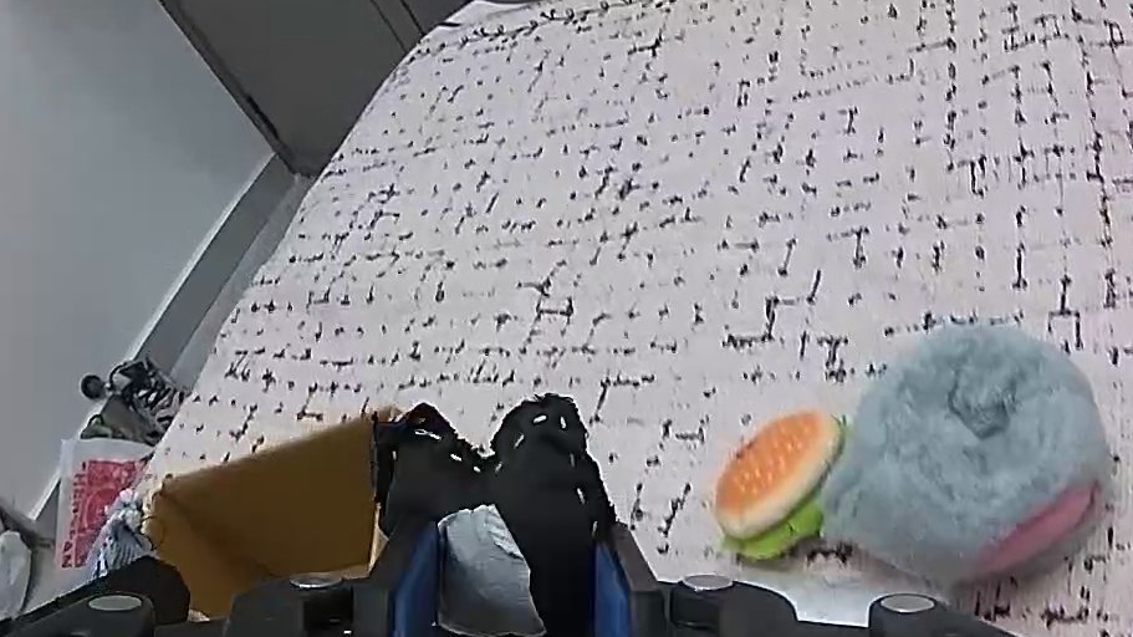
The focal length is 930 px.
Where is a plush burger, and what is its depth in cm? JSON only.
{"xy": [782, 480], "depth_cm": 31.6}
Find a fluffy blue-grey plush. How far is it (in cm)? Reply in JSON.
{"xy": [975, 468], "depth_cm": 25.9}
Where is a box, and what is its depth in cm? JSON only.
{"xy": [266, 518], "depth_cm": 42.6}
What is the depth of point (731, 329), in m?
0.43
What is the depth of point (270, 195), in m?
1.85
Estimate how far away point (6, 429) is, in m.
1.37
